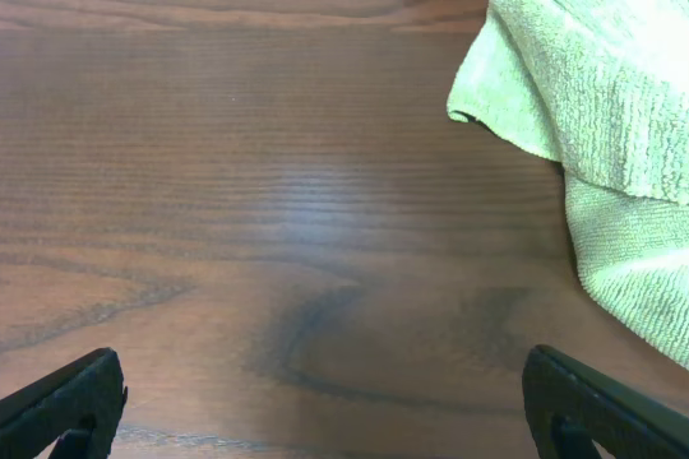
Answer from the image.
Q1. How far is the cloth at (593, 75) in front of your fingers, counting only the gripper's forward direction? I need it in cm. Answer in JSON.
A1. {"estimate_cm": 11.3}

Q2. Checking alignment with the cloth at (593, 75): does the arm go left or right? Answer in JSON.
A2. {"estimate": "right"}

